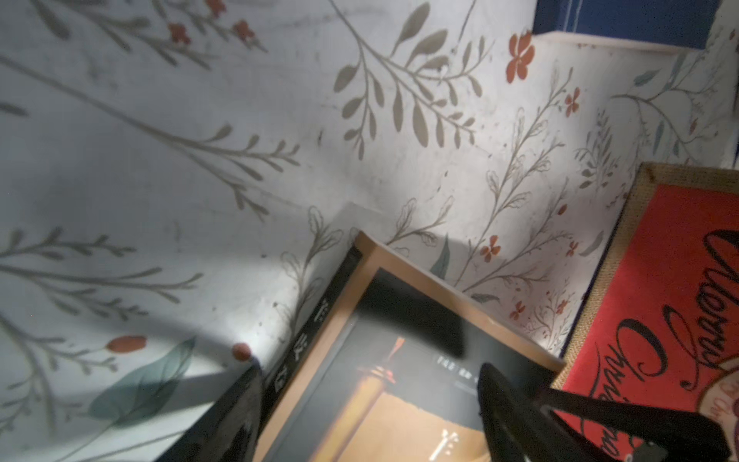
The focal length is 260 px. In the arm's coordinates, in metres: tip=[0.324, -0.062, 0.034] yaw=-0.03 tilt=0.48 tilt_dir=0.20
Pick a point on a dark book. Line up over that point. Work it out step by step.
Dark book: pixel (373, 395)
Spot straight below the gripper: (369, 377)
Error right in the picture ≈ -0.002 m
Error up in the picture ≈ -0.001 m
Picture right, in the arm's axes = (cos(yaw), sin(yaw)) = (cos(-0.03), sin(-0.03)) = (1.000, -0.030)
Picture up, in the arm's axes = (-sin(yaw), cos(yaw)) = (0.030, 1.000)
Move = error right · picture right + error up · picture up = -0.002 · (1.000, -0.030) + (-0.001) · (0.030, 1.000) = (-0.002, -0.001) m
New position = tip + move = (0.324, -0.062) + (-0.002, -0.001) = (0.322, -0.063) m
Distance to move = √((-0.002)² + (-0.001)²) = 0.002 m
Lined up already (within 0.02 m)? 0.002 < 0.02, so yes
